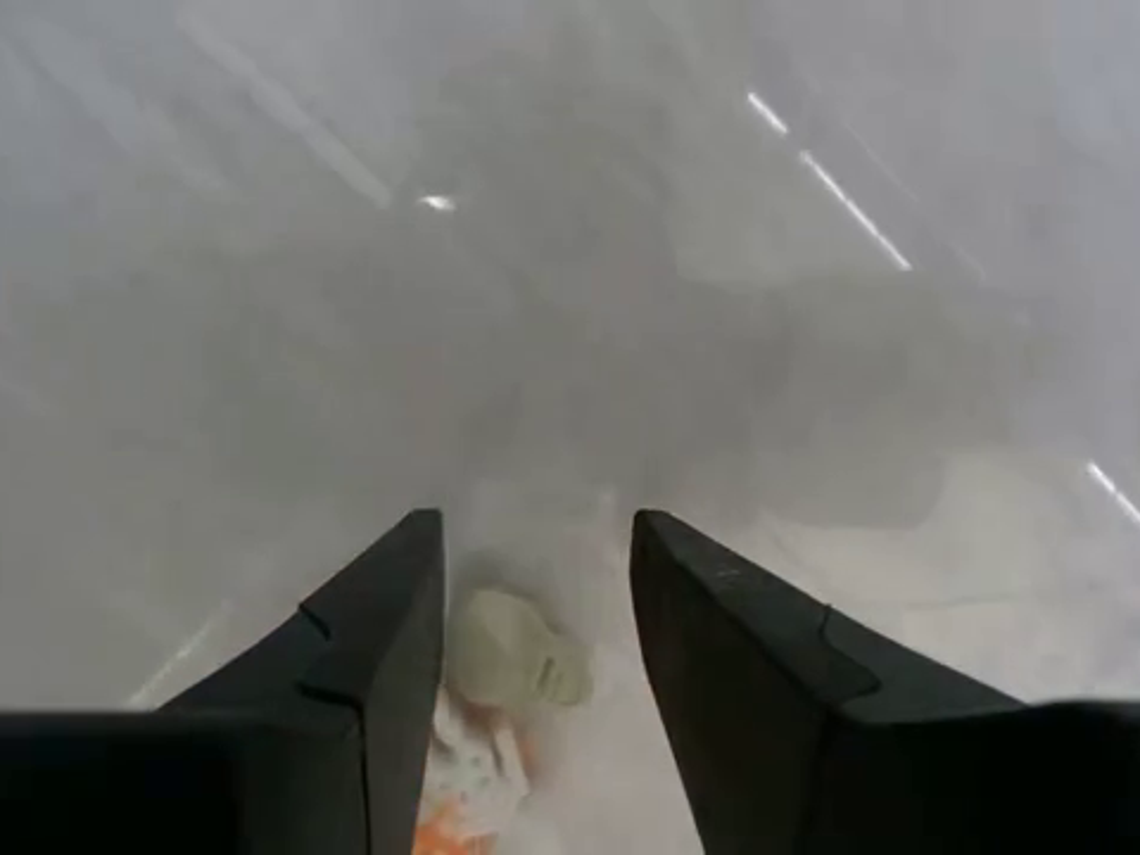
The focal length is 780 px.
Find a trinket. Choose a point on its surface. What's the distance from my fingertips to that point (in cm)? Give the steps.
Where the fingertips would meet: at (555, 556), depth: about 10.9 cm
Trinket: at (518, 651), depth: about 12.0 cm
Forward = object depth - fingertip depth = 12.0 - 10.9 = 1.1 cm
Right of the fingertips: about -0.5 cm
Down from the fingertips: about 1.7 cm
Distance = sqrt(forward^2 + right^2 + down^2) = sqrt(1.1^2 + (-0.5)^2 + 1.7^2) = 2.1 cm
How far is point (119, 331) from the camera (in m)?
0.114
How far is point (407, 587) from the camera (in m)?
0.080
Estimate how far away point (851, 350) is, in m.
0.108
